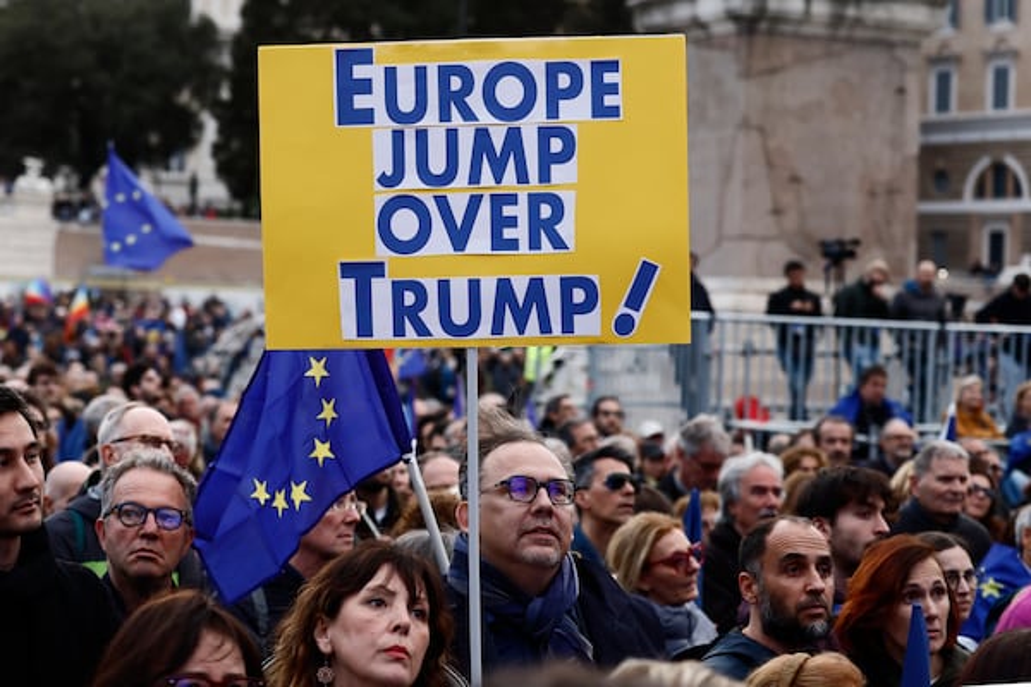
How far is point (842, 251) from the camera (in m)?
16.812
